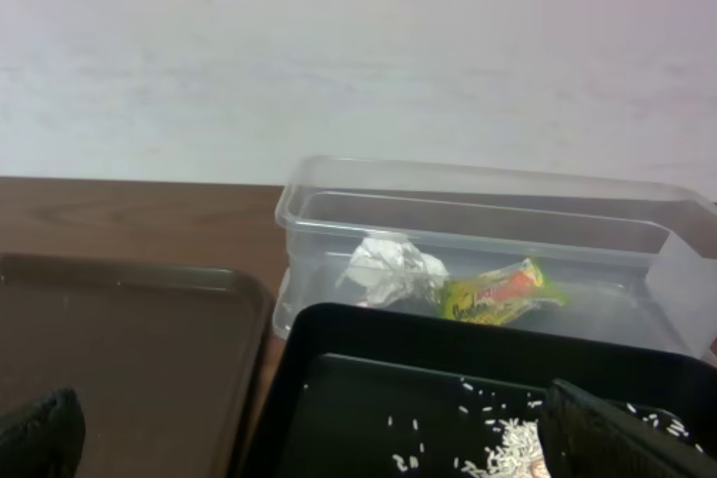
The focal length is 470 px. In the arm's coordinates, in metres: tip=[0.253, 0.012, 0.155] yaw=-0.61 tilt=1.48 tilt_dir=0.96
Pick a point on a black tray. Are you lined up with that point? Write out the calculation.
Black tray: at (377, 364)
Spot straight below the gripper: below the image
Gap right in the image ~ 0.054 m
Gap up in the image ~ 0.190 m
Image right, in the arm's axes = (cos(yaw), sin(yaw)) = (cos(-0.61), sin(-0.61)) = (0.820, -0.573)
Image up, in the arm's axes = (-sin(yaw), cos(yaw)) = (0.573, 0.820)
Move = gap right * image right + gap up * image up = 0.054 * (0.820, -0.573) + 0.190 * (0.573, 0.820) = (0.153, 0.125) m
New position = tip + move = (0.253, 0.012) + (0.153, 0.125) = (0.406, 0.137) m
Distance to move = sqrt(0.153**2 + 0.125**2) = 0.198 m
Lined up (within 0.02 m)? 0.198 >= 0.02, so no
